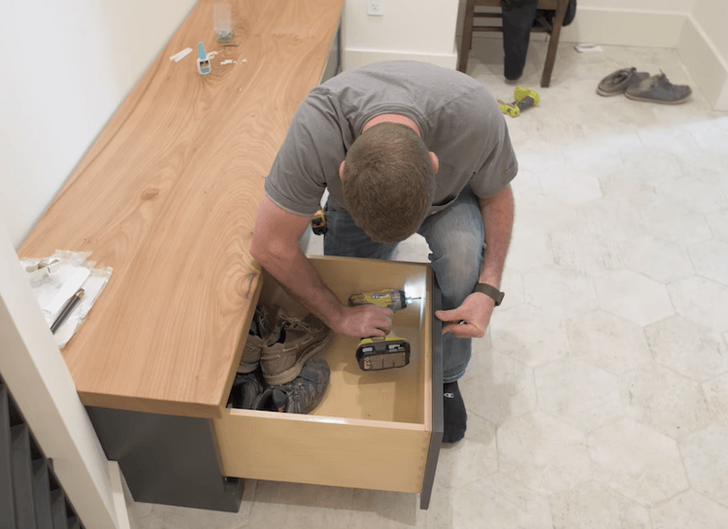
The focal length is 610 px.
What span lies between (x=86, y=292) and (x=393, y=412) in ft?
2.27

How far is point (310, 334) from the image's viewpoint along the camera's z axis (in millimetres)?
1427

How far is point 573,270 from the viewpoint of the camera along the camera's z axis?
1.95 metres

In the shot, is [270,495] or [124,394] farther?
[270,495]

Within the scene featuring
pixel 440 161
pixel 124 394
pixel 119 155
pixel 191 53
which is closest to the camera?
pixel 124 394

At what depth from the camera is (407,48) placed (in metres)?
2.70

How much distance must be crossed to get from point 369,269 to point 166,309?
1.54 ft

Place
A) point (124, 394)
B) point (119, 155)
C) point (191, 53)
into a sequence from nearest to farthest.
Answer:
point (124, 394) < point (119, 155) < point (191, 53)

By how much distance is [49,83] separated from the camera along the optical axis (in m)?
1.34

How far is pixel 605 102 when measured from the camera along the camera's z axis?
2770 mm

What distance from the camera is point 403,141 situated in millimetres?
990

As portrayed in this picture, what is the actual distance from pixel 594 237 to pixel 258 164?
1.19 metres

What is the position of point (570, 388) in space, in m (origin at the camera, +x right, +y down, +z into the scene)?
(0.54, 0.33, 1.61)

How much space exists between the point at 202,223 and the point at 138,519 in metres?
0.67

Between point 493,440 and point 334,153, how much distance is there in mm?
819

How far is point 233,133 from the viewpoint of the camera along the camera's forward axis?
160cm

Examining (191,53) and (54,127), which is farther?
(191,53)

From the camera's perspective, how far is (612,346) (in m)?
1.72

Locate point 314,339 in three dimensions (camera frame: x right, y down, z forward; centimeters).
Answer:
(-12, 18, 144)

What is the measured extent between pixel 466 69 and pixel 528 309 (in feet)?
5.13

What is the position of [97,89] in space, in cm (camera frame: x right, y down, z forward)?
(-68, -44, 155)

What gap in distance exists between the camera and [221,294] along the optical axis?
1.21 m

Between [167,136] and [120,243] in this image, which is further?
[167,136]
